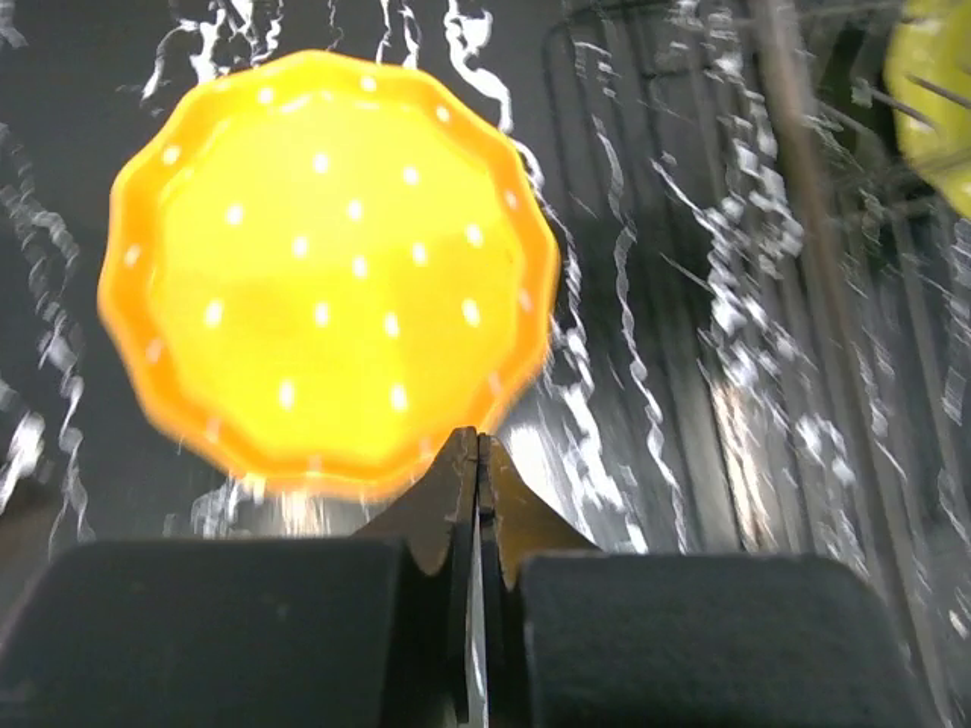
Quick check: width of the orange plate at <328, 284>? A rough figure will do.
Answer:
195 millimetres
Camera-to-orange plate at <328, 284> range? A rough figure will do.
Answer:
276 millimetres
